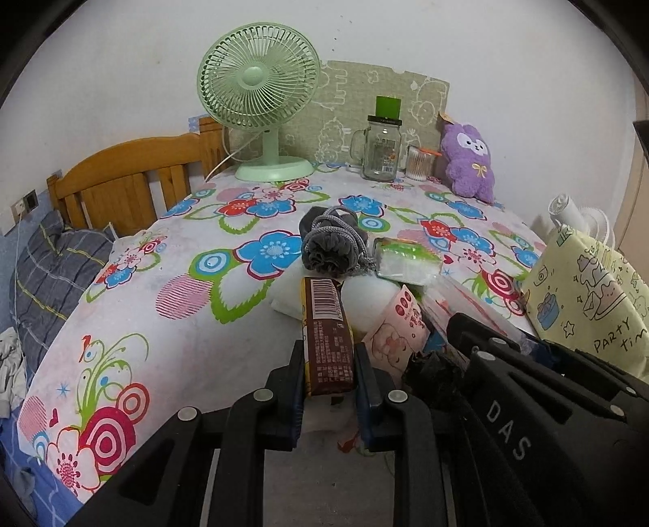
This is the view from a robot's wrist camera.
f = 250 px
which nearer the grey pouch at 331,243 or the brown snack pack at 327,339: the brown snack pack
distance the surface at 139,133 to the floral cloth at 195,292: 0.703 m
more distant: the floral cloth at 195,292 or the surface at 153,401: the floral cloth at 195,292
the grey pouch at 331,243 ↔ the surface at 153,401 distance: 0.165 m
